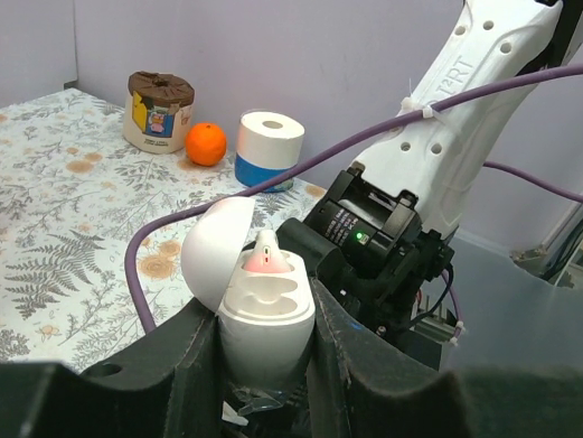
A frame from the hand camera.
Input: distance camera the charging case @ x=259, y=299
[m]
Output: 0.102 m, roughly.
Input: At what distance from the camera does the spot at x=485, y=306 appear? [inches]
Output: 26.6 in or so.
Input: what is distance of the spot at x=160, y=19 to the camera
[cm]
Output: About 85.2 cm.
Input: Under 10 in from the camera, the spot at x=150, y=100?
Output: no
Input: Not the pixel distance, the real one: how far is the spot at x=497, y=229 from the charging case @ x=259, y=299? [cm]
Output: Just about 82.9 cm.
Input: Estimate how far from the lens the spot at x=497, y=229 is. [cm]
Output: The depth is 83.2 cm.
